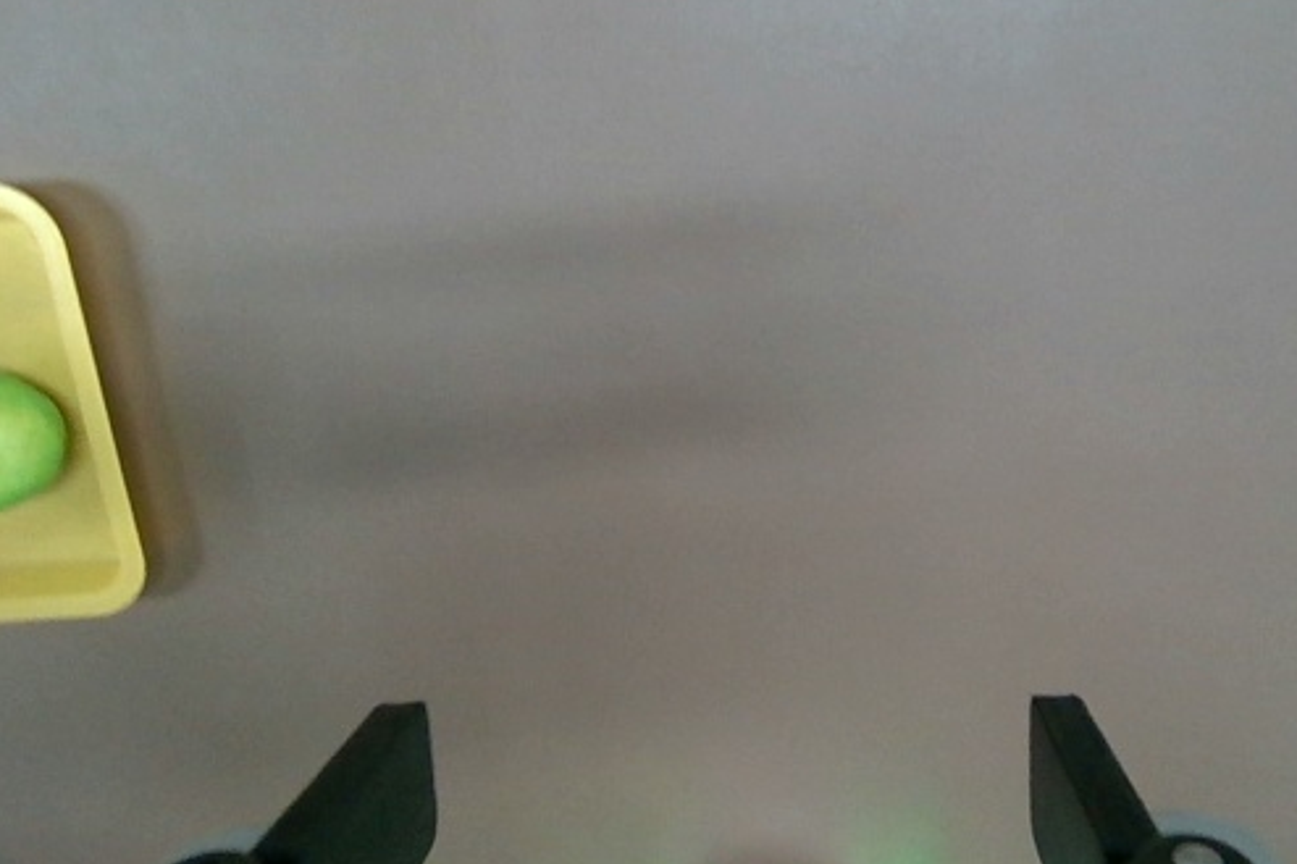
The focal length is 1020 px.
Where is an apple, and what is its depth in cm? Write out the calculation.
Location: (9, 424)
Opposite edges: (10, 376), (10, 505)
Size in pixels = 505 - 376 = 129 px
True size ≈ 7.2 cm
Depth = focal length · true size / size in pixels = 1020 · 7.2 / 129 = 56.9 cm
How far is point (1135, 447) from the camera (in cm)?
62.3
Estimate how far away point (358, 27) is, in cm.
55.2
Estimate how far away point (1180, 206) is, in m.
0.58
